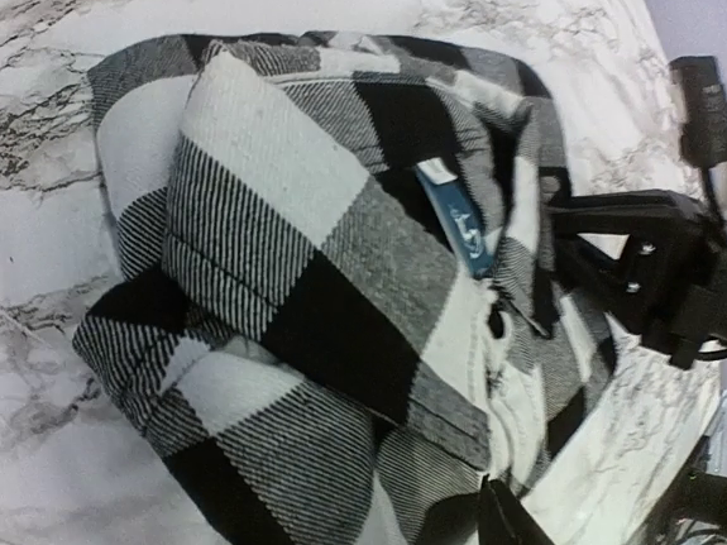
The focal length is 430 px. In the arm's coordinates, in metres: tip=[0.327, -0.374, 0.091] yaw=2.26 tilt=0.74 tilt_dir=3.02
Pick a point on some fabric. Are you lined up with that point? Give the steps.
Fabric: at (321, 372)
Spot straight below the gripper: (285, 424)
Offset right in the picture ≈ -0.011 m, ignoring height (the point only appears right of the landing spot because of the viewpoint)
Offset up in the picture ≈ 0.031 m
Picture right, in the arm's axes = (cos(yaw), sin(yaw)) = (cos(2.26), sin(2.26)) = (-0.636, 0.772)
Picture up, in the arm's axes = (-sin(yaw), cos(yaw)) = (-0.772, -0.636)
Move = offset right × picture right + offset up × picture up = -0.011 × (-0.636, 0.772) + 0.031 × (-0.772, -0.636) = (-0.017, -0.028) m
New position = tip + move = (0.327, -0.374) + (-0.017, -0.028) = (0.310, -0.402) m
Distance to move = √((-0.017)² + (-0.028)²) = 0.033 m
Lined up (within 0.02 m)? 0.033 ≥ 0.02, so no
